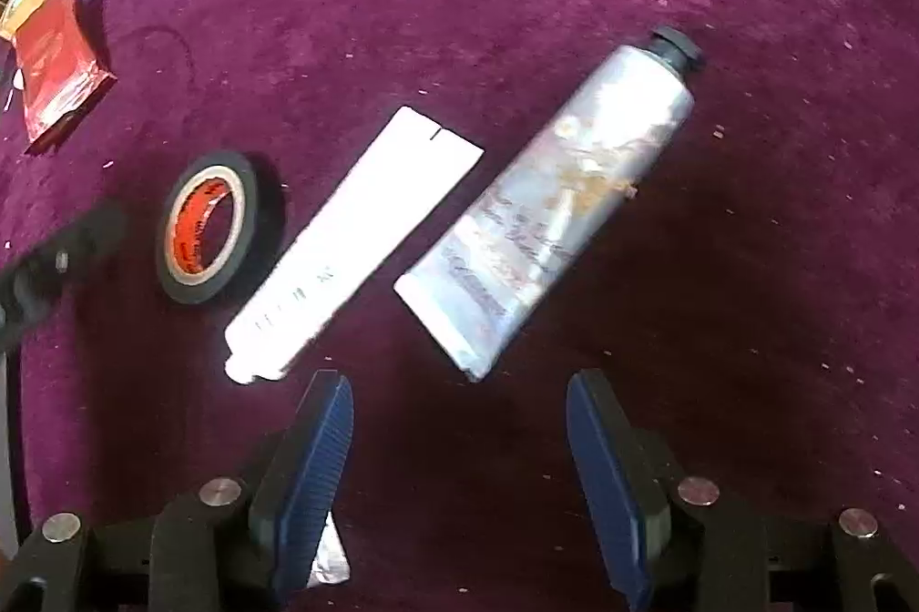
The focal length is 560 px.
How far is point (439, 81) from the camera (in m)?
0.184
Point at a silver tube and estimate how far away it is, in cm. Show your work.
Location: (558, 200)
Opposite edges: (520, 153), (599, 228)
Apparent size = sqrt((599 - 520)^2 + (228 - 153)^2) = 109 px
Actual size ≈ 2.8 cm
Depth = focal length * actual size / apparent size = 560 * 2.8 / 109 = 14.4 cm
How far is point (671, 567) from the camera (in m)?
0.066
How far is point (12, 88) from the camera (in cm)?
43.3
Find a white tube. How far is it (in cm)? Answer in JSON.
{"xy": [353, 246], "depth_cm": 16.7}
